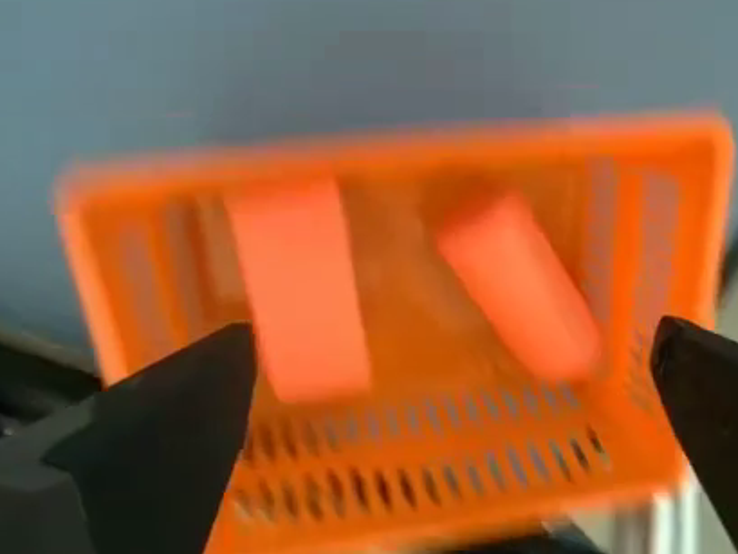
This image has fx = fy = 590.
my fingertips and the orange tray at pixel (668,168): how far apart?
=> I'd put it at 3.1 inches.
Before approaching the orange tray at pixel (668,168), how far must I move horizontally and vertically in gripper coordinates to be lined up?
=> Go 2.3 inches to the right and 0.9 inches up.
